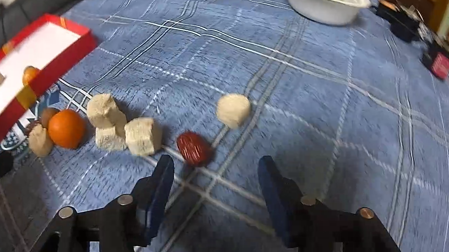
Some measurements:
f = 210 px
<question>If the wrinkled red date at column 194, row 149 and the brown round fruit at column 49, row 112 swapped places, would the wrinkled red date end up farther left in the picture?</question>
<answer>Yes.</answer>
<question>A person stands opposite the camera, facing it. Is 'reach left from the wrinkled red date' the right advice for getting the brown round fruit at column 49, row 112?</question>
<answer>No.</answer>
